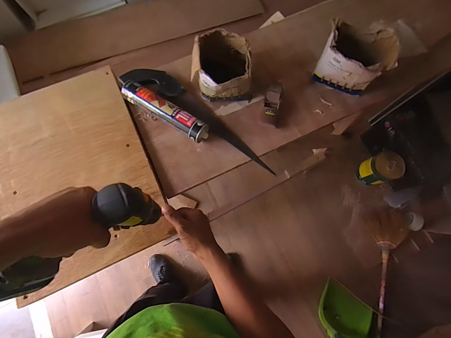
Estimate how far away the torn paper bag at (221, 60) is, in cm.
51.8
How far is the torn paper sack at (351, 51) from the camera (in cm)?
52.1
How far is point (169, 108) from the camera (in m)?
0.49
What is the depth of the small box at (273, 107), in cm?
52.8
